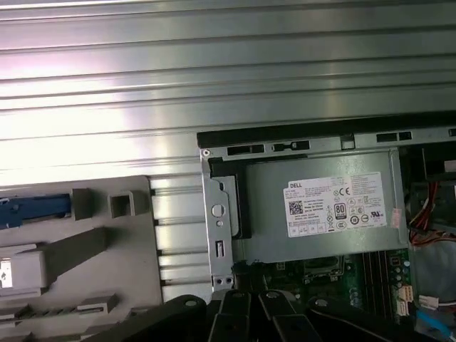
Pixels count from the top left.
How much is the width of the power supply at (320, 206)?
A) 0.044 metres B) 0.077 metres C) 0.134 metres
B)
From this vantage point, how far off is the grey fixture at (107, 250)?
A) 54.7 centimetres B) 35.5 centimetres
B)
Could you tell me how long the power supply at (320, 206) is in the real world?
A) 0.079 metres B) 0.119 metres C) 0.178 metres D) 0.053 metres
B)
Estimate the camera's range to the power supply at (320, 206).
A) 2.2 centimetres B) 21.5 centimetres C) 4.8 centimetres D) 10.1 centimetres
B)
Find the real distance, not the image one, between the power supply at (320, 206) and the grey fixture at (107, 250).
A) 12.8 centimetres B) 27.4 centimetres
B)
